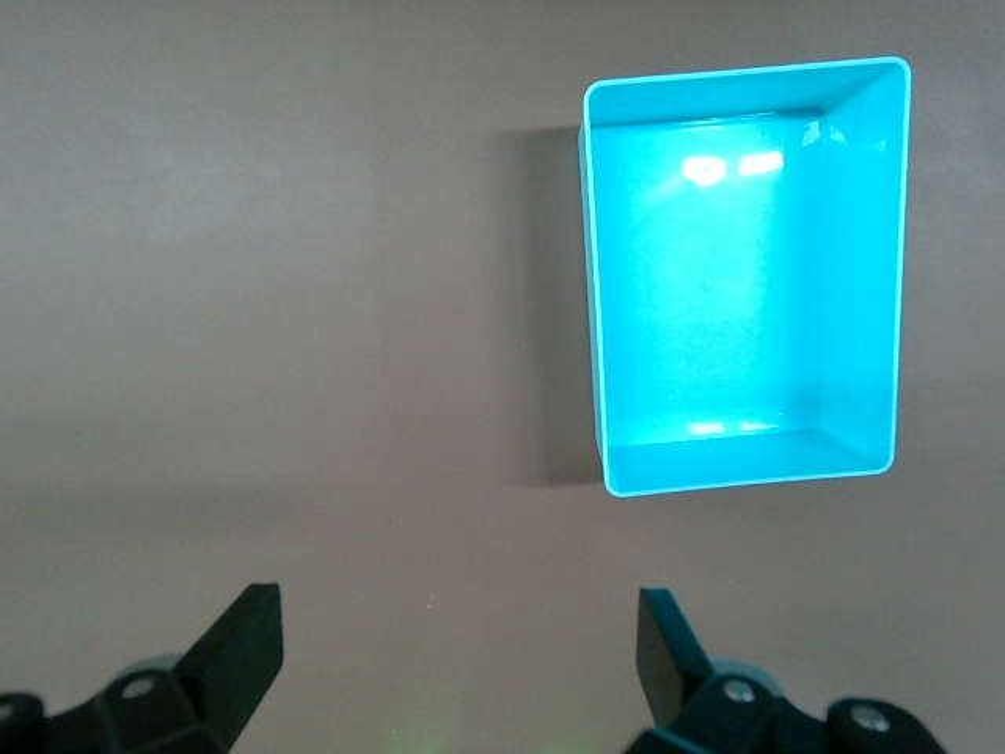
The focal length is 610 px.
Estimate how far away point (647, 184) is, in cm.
54.8
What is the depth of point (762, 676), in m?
0.65
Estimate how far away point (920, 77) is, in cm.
53.4
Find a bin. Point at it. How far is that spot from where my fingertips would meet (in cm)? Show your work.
Where the fingertips would meet: at (466, 600), depth ~ 16.4 cm
Bin: at (595, 283), depth ~ 49.2 cm
Forward = object depth - fingertip depth = 49.2 - 16.4 = 32.8 cm
Right of the fingertips ~ 8.3 cm
Down from the fingertips ~ -13.7 cm
Distance = sqrt(forward**2 + right**2 + down**2) = sqrt(32.8**2 + 8.3**2 + (-13.7)**2) = 36.5 cm
